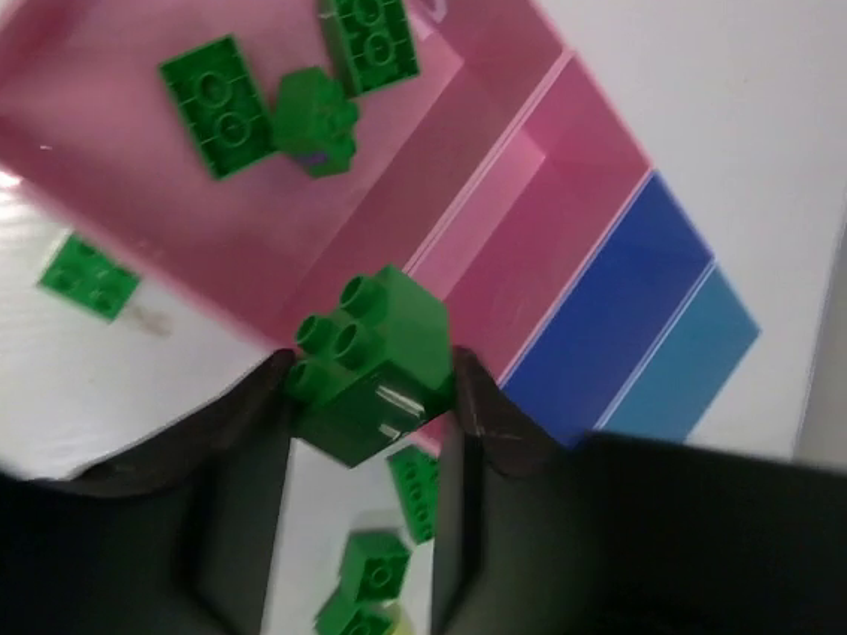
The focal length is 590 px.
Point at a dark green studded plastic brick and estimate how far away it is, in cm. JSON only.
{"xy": [81, 272], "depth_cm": 22.4}
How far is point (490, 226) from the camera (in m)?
0.321
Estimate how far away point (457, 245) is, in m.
0.315
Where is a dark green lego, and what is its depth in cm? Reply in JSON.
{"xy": [211, 84], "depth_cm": 22.1}
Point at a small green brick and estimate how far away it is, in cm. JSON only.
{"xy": [374, 567], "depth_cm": 32.7}
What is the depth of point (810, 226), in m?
0.466
